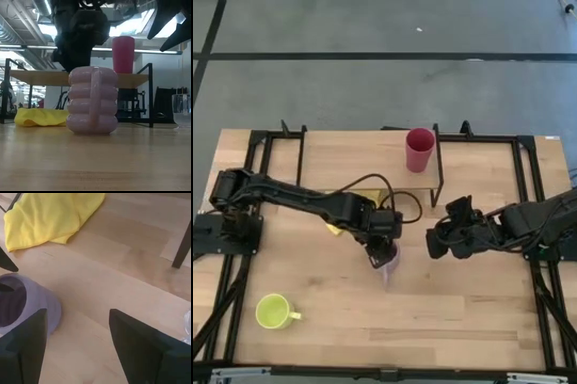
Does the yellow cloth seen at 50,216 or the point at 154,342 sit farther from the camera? The yellow cloth seen at 50,216 is further away.
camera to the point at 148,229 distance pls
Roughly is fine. 0.31 metres or so.
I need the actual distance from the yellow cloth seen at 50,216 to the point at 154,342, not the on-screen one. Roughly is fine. 0.34 metres
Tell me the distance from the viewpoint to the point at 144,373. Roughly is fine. Approximately 0.08 metres.
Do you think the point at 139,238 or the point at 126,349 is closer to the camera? Closer: the point at 126,349
